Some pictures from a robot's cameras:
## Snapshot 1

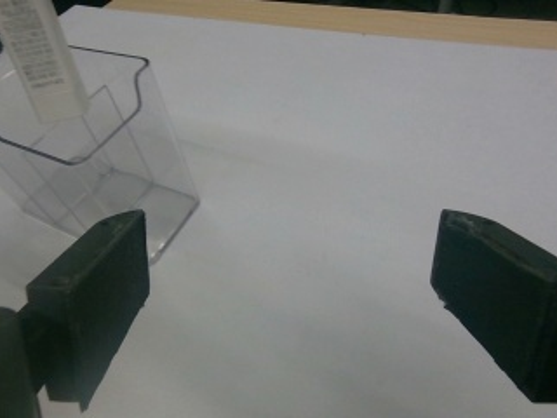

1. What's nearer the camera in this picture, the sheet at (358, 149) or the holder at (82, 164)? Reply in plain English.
The holder sits closer.
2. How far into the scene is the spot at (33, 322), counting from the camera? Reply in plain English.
Its depth is about 6.2 cm.
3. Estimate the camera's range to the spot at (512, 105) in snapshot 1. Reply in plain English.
The camera is 27.7 cm from the spot at (512, 105) in snapshot 1.
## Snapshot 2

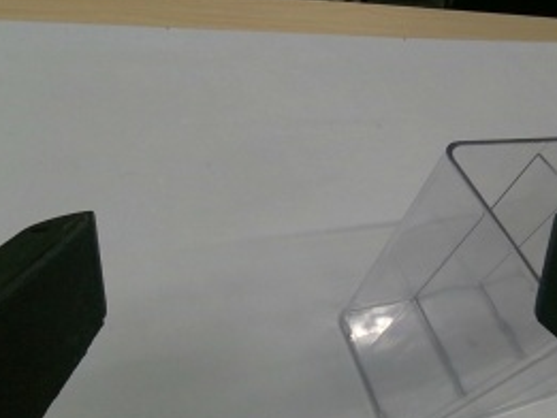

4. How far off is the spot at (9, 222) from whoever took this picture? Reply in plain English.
Maybe 20.4 cm.
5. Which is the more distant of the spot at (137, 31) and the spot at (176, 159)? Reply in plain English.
I'd go with the spot at (137, 31).
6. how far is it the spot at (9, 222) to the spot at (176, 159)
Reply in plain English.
They're about 8.4 cm apart.
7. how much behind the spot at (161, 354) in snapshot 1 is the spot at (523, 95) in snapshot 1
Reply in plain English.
Around 9.6 cm deeper.
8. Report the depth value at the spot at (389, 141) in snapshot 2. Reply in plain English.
It's about 29.9 cm away.
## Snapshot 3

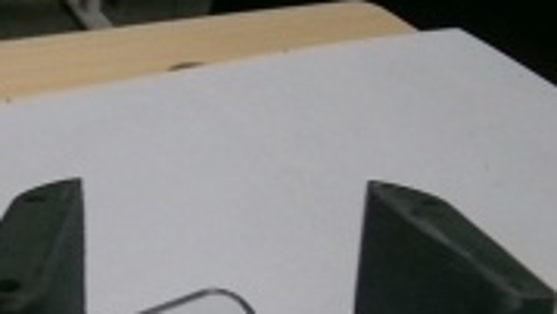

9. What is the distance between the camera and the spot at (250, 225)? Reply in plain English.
Roughly 33.0 cm.
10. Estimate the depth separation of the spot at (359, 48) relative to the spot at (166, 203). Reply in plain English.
I'd say 19.7 cm.
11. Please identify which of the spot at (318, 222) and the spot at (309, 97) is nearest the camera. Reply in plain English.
The spot at (318, 222) is closest.
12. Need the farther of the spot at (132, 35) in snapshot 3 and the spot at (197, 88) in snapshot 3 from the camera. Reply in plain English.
The spot at (132, 35) in snapshot 3 lies farther out.
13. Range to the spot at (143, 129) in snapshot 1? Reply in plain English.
Estimated at 18.1 cm.
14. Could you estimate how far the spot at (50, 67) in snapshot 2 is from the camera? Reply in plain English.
Maybe 27.6 cm.
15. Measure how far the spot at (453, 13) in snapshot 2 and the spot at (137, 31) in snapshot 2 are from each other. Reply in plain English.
approx 35.0 cm
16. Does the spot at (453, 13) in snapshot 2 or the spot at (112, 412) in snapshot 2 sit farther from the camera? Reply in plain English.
The spot at (453, 13) in snapshot 2 is farther.
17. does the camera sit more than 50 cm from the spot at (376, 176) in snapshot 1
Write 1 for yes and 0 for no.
0
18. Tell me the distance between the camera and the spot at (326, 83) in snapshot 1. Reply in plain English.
Close to 31.8 cm.
